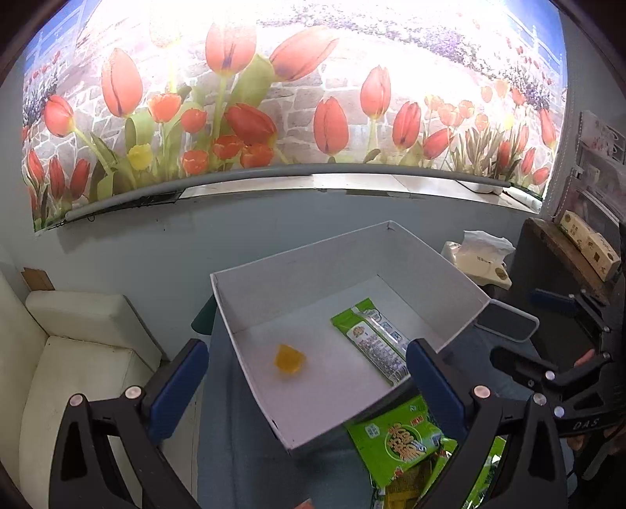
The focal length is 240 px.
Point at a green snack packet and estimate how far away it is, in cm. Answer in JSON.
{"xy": [374, 339], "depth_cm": 31.8}
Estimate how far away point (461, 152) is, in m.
0.399
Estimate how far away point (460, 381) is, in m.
0.068
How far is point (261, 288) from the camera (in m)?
0.311
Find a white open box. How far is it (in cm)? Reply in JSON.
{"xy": [313, 274], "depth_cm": 34.6}
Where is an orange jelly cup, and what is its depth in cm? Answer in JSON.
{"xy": [288, 359], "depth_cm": 28.8}
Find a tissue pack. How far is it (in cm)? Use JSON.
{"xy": [481, 259], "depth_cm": 35.8}
